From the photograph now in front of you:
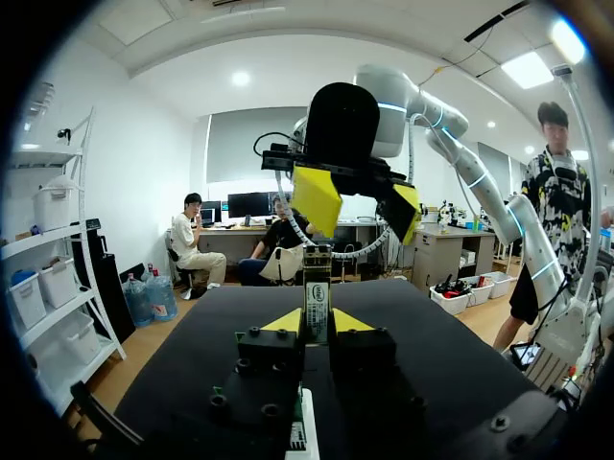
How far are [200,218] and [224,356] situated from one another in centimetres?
228.1

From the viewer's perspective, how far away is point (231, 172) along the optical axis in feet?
9.185

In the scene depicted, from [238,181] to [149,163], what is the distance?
140.6 centimetres

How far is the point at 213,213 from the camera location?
108.27 inches

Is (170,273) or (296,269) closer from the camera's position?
(296,269)

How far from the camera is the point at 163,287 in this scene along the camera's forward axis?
1380 mm

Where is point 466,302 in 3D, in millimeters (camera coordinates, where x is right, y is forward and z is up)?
(1443, 1464, -653)

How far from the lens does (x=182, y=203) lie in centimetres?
263.7

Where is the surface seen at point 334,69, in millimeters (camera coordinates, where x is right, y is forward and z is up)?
(199, 1695, 1848)

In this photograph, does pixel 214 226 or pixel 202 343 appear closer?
pixel 202 343

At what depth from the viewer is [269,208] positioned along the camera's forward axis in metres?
2.741

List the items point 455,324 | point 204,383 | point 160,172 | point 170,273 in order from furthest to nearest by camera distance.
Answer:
point 170,273 > point 160,172 > point 455,324 > point 204,383

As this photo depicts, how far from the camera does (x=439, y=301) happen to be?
1.515 meters

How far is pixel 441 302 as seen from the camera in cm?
149.1

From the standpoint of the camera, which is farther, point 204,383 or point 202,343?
point 202,343

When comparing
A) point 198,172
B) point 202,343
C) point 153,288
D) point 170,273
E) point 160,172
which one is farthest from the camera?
point 198,172

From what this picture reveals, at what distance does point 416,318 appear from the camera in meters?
0.422

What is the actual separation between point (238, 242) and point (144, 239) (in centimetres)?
139.3

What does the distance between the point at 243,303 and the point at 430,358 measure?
0.485m

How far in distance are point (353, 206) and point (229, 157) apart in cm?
203.9

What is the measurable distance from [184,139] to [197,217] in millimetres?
1481

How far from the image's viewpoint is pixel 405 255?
7.848 feet

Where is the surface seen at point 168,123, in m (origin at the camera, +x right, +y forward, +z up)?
(-2.072, 1.929, 1.560)
